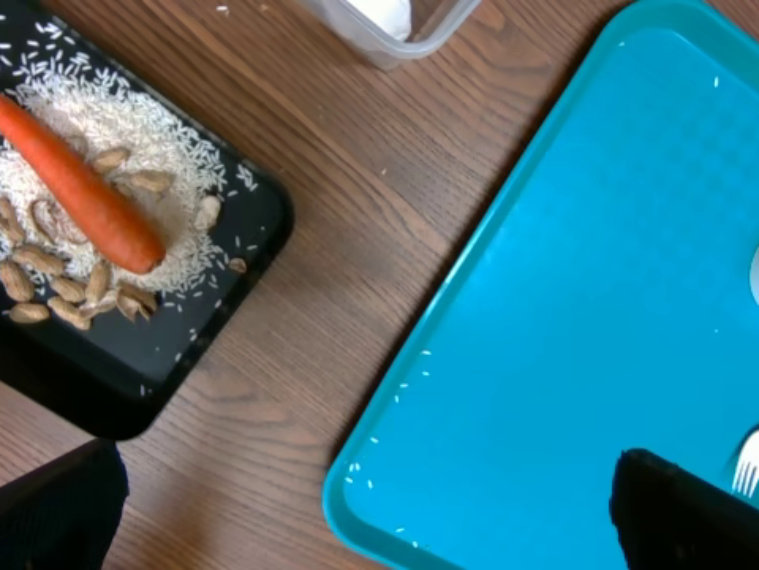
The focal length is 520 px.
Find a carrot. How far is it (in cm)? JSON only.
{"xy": [103, 212], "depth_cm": 27.7}
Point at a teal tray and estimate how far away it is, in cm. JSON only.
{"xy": [595, 347], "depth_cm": 35.3}
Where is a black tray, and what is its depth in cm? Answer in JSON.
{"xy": [103, 374], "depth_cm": 32.8}
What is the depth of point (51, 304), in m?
0.313
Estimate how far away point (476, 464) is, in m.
0.365
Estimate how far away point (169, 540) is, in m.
0.362
